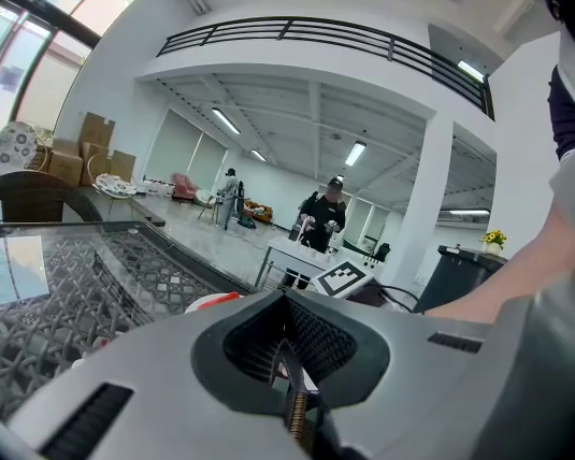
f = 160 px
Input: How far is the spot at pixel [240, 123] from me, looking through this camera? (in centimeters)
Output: 359.9 centimeters
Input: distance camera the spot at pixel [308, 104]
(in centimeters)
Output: 218.6 centimeters
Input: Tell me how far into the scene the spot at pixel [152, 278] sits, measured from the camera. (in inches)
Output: 10.9 inches
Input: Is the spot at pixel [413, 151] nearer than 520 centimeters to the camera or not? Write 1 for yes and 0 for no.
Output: 1
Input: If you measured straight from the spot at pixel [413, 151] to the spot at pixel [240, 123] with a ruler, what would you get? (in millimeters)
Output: 3991 millimeters
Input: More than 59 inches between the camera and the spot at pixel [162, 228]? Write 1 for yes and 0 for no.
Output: 1
